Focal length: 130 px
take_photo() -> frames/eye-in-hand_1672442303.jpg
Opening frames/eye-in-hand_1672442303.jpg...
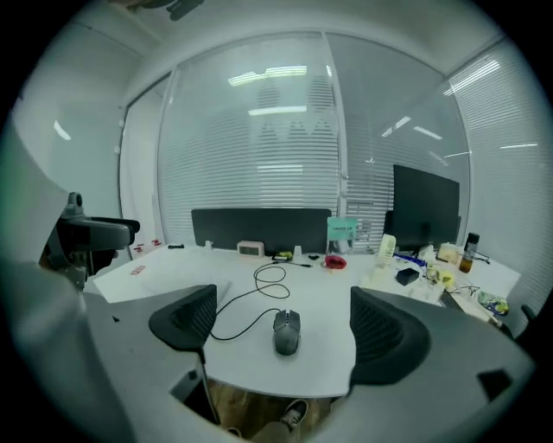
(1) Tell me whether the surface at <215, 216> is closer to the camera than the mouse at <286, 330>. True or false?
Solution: false
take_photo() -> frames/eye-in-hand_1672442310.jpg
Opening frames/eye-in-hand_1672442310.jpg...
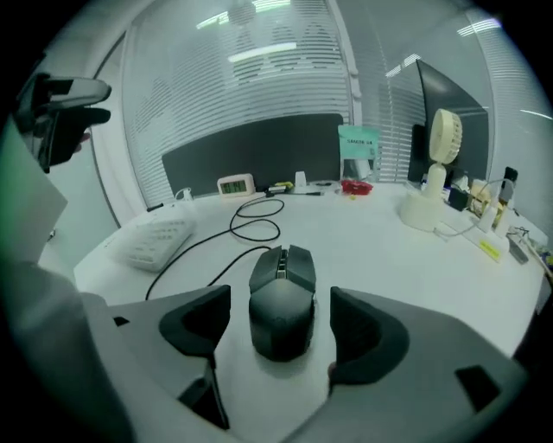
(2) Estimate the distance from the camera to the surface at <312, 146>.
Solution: around 42.6cm
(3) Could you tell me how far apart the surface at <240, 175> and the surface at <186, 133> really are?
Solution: around 39.9cm
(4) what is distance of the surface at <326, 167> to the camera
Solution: around 45.5cm
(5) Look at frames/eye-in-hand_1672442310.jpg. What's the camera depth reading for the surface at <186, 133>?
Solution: around 49.3cm
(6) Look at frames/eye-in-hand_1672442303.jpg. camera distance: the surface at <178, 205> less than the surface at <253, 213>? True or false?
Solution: false
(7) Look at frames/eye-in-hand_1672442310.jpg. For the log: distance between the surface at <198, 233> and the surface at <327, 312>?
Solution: around 31.1cm
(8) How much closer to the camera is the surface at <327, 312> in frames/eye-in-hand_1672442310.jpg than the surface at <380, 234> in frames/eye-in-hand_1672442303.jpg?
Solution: 56.1cm
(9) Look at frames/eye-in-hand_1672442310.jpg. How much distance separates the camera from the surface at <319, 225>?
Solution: around 25.7cm
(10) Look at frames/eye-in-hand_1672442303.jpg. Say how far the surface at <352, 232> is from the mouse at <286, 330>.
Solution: around 59.6cm
